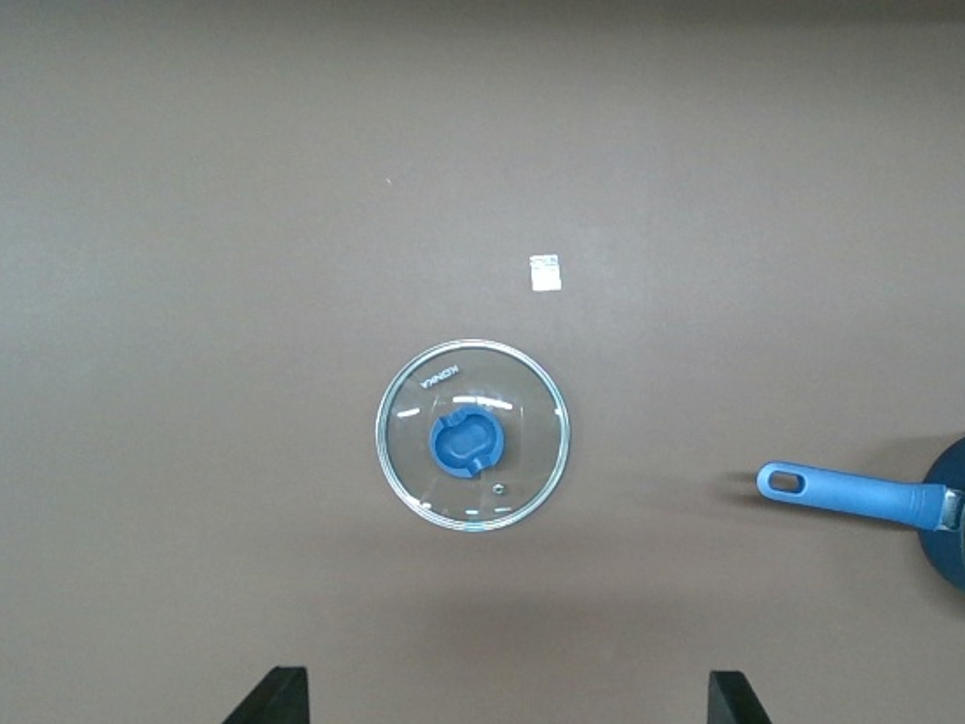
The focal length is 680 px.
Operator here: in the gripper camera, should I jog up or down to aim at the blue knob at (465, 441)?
Up.

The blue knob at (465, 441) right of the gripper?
No.

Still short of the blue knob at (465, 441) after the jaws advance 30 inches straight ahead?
No.

